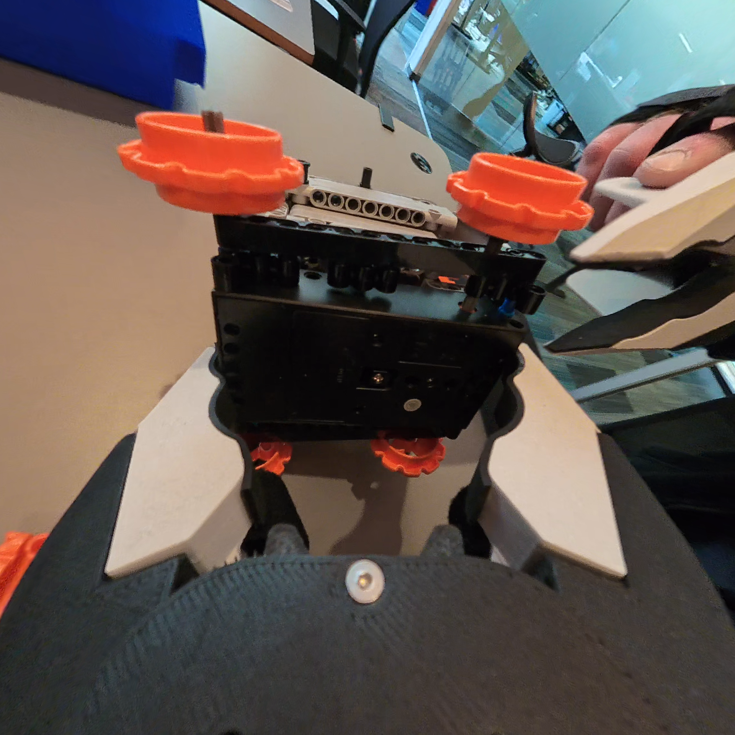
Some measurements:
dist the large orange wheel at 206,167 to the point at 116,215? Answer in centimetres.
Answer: My estimate is 16.7 cm.
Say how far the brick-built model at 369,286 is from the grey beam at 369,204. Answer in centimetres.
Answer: 5.7 cm
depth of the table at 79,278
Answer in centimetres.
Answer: Its depth is about 15.8 cm.
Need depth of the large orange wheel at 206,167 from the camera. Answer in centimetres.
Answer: The camera is 6.6 cm from the large orange wheel at 206,167.
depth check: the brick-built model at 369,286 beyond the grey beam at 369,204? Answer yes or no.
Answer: no
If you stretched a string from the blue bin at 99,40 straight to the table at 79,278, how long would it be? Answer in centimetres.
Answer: It's about 15.3 cm.
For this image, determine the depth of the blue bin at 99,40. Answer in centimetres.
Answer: 18.5 cm, roughly.
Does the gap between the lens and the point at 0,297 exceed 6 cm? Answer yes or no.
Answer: yes
